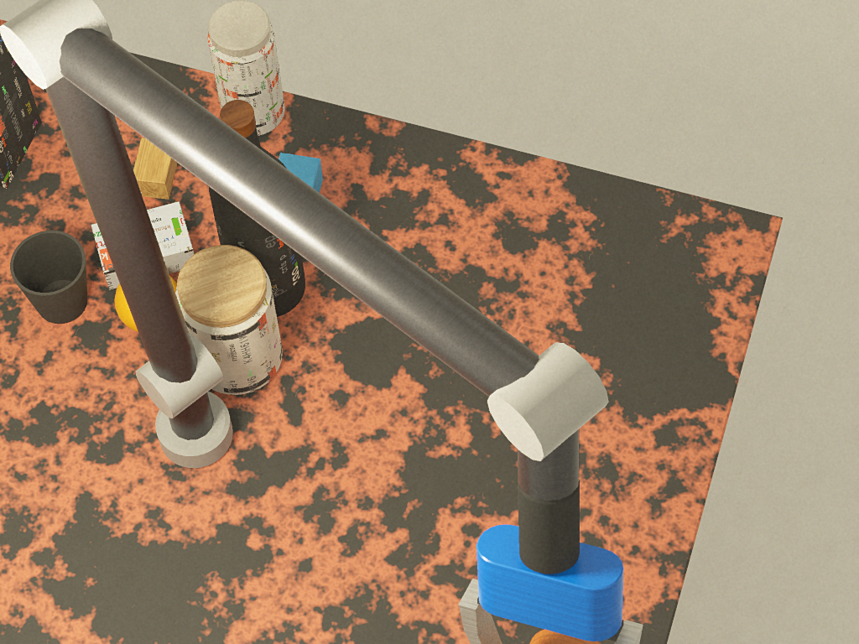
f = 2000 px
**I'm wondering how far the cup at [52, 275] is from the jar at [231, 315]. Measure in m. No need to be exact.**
0.3

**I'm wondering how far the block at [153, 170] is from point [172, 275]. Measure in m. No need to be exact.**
0.1

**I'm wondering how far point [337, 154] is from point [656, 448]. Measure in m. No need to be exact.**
0.5

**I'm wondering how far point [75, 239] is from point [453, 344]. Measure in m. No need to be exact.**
0.7

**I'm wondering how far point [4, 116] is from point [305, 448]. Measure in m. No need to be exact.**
0.5

